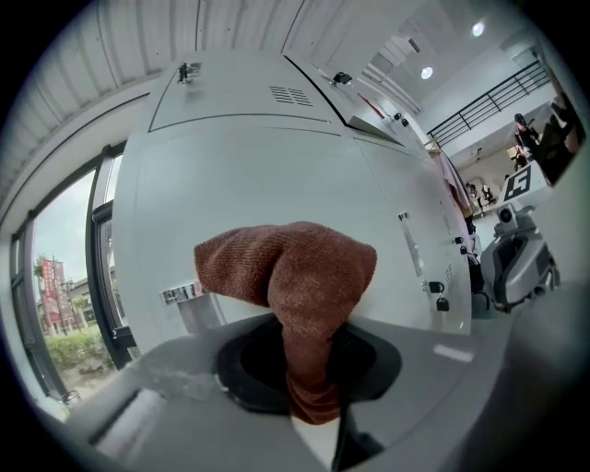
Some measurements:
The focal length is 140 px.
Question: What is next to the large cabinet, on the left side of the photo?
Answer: A dark-framed window is to the left of the cabinet.

Question: closer to camera: the cloth at column 293, row 277 or the locker door at column 258, row 175?
Answer: cloth

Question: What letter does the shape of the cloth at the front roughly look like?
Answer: The cloth is roughly shaped like a letter T.

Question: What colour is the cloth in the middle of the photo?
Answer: The cloth is reddish brown.

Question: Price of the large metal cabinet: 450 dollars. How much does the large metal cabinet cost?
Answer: 450 dollars

